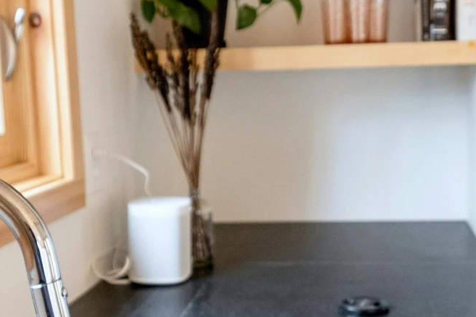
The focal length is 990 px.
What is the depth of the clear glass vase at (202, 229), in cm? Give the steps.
Edge pixels: (197, 193), (199, 275)
Physical size ≈ 17.9 cm
Size in the image = √((199 − 197)² + (275 − 193)²) = 82 px
Depth = focal length × physical size ÷ size in the image = 990 × 17.9 ÷ 82 = 216.1 cm
